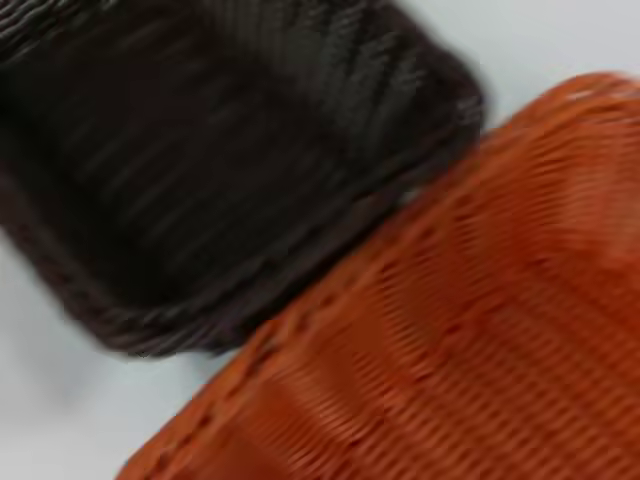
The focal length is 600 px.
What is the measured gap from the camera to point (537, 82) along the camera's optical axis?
15.08 inches

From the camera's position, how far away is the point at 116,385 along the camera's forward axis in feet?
1.14

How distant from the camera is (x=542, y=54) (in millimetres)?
393

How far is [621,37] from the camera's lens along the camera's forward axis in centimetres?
39.6

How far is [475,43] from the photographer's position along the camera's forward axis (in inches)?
15.69

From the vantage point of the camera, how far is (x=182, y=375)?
34.7 cm

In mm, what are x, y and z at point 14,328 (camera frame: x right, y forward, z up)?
(-187, 366, -52)

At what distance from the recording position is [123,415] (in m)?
0.34

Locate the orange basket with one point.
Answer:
(449, 339)

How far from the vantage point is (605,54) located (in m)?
0.39

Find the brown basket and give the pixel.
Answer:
(220,150)
